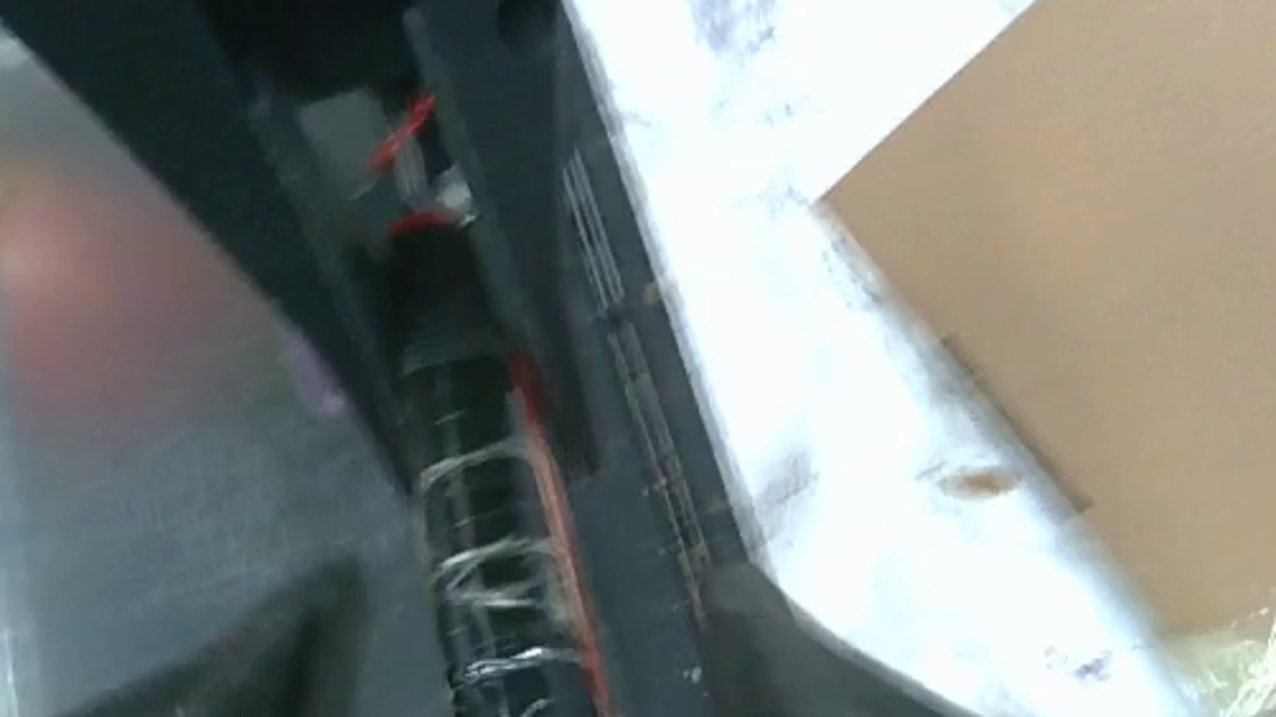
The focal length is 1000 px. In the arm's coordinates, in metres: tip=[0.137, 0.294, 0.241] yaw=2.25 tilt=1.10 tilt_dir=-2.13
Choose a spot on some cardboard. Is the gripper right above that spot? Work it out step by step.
Cardboard: pixel (1129, 214)
Spot straight below the gripper: (535, 582)
Offset right in the image ≈ 0.073 m
Offset up in the image ≈ 0.092 m
Image right, in the arm's axes = (cos(yaw), sin(yaw)) = (cos(2.25), sin(2.25)) = (-0.628, 0.778)
Image up, in the arm's axes = (-sin(yaw), cos(yaw)) = (-0.778, -0.628)
Move = offset right * image right + offset up * image up = 0.073 * (-0.628, 0.778) + 0.092 * (-0.778, -0.628) = (-0.117, -0.001) m
Goal = tip + move = (0.137, 0.294) + (-0.117, -0.001) = (0.020, 0.293) m
Length of the move = sqrt((-0.117)^2 + (-0.001)^2) = 0.117 m
Lined up (within 0.02 m)? 0.117 >= 0.02, so no
